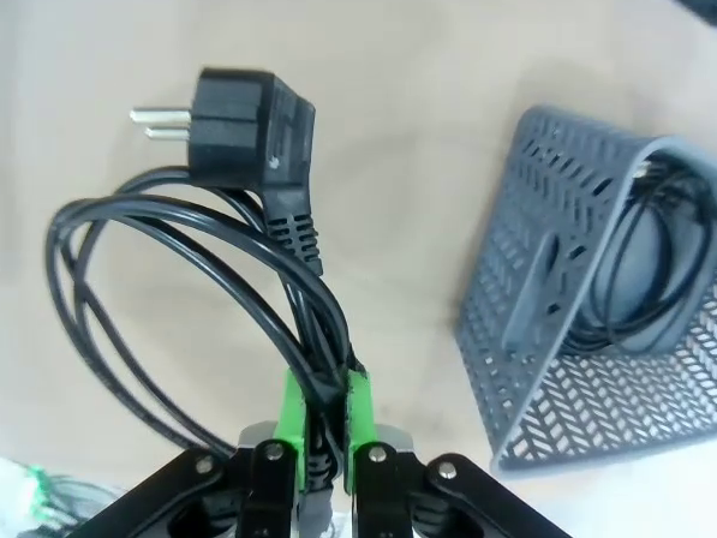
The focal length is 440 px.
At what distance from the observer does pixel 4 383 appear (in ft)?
1.079

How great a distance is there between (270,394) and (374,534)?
0.303 m

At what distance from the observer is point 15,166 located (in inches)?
9.26

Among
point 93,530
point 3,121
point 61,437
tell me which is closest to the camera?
point 93,530

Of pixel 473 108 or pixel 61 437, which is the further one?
pixel 61 437

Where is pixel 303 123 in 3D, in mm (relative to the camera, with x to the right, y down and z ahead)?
(-16, -42, 120)

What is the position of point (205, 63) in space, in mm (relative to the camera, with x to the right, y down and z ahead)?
(-90, -121, 227)

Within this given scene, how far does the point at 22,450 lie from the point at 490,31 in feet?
2.064

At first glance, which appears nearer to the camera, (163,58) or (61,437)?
(163,58)

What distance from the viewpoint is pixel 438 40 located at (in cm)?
23.4

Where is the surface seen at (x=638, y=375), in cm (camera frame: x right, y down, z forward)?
(27.1, 10.2, 35.5)

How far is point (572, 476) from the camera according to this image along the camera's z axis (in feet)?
1.652

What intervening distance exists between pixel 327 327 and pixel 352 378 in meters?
0.019

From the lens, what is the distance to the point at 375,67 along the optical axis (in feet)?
0.787

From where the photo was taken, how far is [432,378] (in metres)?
0.369

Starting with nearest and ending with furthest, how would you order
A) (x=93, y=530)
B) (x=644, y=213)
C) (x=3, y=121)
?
1. (x=93, y=530)
2. (x=3, y=121)
3. (x=644, y=213)

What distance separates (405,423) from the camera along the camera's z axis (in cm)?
39.5

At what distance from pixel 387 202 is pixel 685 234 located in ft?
0.906

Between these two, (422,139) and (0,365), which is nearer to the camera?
(422,139)

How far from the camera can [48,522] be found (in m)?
0.639

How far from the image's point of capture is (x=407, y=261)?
308mm

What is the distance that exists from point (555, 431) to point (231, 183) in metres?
0.286

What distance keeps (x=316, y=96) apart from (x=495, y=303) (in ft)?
0.560
